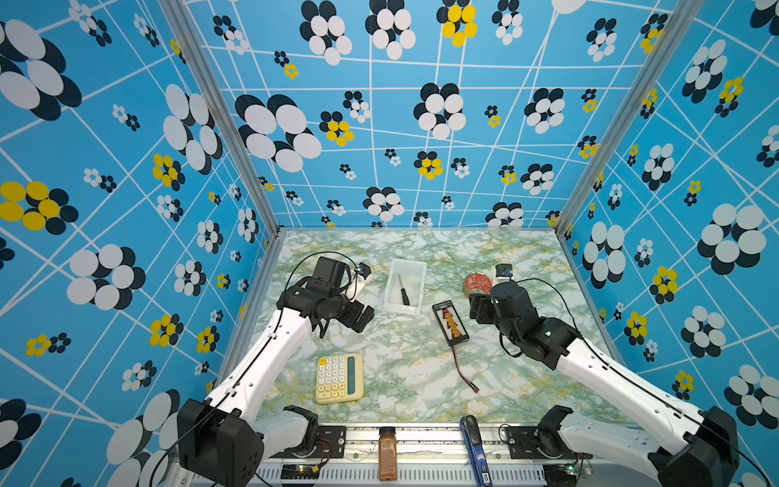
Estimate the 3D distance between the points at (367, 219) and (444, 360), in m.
0.64
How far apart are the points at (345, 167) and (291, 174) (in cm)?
20.1
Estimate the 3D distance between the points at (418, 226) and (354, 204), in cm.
28.1
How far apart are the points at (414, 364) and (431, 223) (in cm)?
60.2
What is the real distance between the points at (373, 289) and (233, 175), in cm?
60.1
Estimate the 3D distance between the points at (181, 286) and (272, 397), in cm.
37.8
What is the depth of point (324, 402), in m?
0.81
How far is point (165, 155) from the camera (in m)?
0.70
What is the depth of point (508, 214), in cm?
121.2
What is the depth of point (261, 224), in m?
1.18
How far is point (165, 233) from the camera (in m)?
0.71
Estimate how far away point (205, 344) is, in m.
0.85
